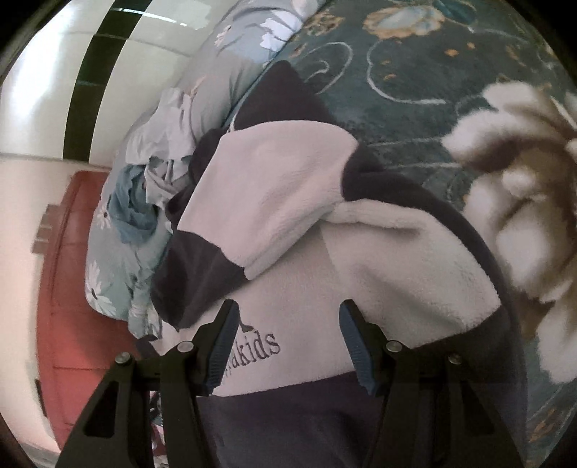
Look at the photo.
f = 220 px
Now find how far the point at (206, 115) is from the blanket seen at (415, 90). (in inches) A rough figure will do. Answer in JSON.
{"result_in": 12}
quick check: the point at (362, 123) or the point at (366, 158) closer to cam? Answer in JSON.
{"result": "point at (366, 158)"}
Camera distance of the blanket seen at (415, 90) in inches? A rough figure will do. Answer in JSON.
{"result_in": 4}
